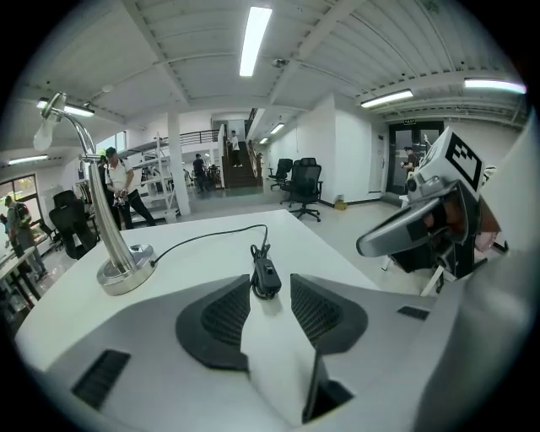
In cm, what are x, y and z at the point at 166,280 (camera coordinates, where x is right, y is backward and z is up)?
(-19.4, -18.3, -12.4)

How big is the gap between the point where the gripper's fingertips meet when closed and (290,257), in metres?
0.150

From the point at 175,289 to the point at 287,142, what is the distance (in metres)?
5.325

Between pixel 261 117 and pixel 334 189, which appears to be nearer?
pixel 334 189

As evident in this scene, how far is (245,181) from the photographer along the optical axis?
5068mm

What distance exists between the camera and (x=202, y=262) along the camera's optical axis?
0.779ft

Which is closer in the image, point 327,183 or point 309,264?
point 309,264

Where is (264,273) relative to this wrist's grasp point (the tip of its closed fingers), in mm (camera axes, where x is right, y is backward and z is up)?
(-16, -55, -29)

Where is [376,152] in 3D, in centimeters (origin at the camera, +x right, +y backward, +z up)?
(318.2, -293.7, 185.8)

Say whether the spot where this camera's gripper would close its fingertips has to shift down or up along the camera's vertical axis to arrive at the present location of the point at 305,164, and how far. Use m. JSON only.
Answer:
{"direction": "up", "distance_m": 1.066}

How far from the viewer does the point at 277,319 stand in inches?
5.35

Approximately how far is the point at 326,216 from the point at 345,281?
2.561 metres

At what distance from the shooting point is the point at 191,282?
188 millimetres

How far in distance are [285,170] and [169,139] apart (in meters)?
3.457

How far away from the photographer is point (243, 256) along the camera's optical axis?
262 mm

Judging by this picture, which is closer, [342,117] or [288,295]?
[288,295]

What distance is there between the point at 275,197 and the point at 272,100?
8.310 feet

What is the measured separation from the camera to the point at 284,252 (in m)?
0.268

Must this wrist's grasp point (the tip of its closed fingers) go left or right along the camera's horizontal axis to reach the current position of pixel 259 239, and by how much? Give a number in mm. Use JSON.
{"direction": "left", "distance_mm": 36}

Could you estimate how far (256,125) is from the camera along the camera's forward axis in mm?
4091

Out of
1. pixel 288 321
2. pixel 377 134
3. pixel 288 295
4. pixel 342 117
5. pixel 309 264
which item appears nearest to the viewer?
pixel 288 321

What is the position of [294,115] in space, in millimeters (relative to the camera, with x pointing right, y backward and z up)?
(795, -3637, 3356)

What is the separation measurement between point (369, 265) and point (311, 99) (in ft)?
12.657

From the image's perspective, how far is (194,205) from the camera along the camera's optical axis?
10.329ft

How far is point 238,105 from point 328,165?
2.669 metres

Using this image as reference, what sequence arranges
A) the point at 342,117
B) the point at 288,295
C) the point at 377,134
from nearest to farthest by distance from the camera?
the point at 288,295, the point at 342,117, the point at 377,134

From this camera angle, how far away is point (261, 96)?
2489mm
